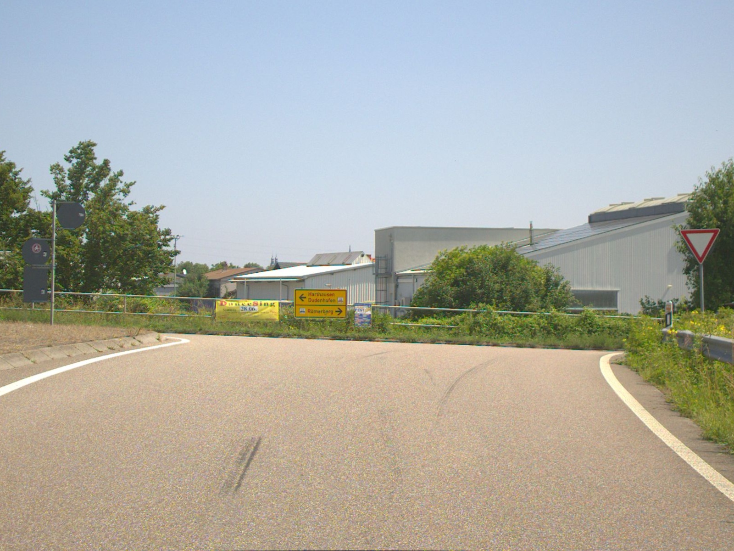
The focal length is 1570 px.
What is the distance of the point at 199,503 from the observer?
9.19 meters

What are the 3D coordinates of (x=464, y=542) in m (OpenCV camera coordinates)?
(0.52, 1.40, 8.33)

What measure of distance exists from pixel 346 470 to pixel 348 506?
55.1 inches

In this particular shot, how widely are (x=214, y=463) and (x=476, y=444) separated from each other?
2614 millimetres

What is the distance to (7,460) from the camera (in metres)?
10.5

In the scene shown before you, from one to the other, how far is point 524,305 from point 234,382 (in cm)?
4872

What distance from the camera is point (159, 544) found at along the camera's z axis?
7.93 m

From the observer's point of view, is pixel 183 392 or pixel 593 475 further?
pixel 183 392

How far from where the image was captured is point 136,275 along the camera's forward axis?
2224 inches

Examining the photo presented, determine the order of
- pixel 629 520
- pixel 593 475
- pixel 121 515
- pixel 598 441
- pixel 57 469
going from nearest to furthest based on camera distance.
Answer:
pixel 121 515 < pixel 629 520 < pixel 57 469 < pixel 593 475 < pixel 598 441

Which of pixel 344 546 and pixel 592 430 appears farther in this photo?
pixel 592 430

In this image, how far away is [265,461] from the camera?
10936 mm

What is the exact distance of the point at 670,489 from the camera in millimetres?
10636

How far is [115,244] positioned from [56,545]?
4703 centimetres

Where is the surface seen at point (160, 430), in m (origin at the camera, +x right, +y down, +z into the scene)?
(-1.65, 1.23, 12.56)

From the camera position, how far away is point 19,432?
1207cm

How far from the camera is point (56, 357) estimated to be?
20.1m

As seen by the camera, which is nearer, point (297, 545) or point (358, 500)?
point (297, 545)

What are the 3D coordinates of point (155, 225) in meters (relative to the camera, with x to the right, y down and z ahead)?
(-7.46, -1.76, 55.37)

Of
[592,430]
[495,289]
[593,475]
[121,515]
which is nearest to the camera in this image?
[121,515]

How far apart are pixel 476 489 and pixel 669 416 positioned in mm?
6128

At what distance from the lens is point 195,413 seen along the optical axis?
13.8m

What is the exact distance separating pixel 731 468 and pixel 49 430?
17.3ft
